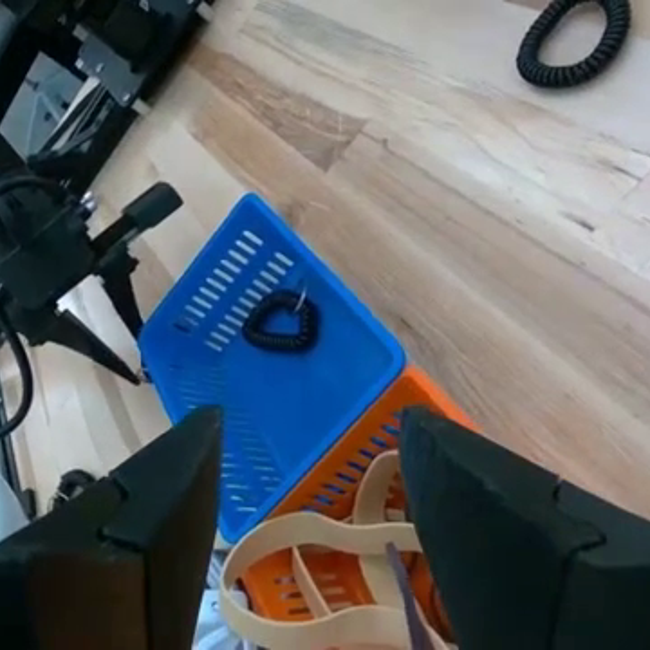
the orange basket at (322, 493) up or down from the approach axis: down
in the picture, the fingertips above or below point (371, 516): above
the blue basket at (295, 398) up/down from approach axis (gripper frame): down: 3.8 inches
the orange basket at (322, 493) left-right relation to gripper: right
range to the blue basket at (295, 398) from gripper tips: 8.7 inches
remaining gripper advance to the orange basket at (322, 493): 4.4 inches
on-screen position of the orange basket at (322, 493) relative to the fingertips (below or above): below
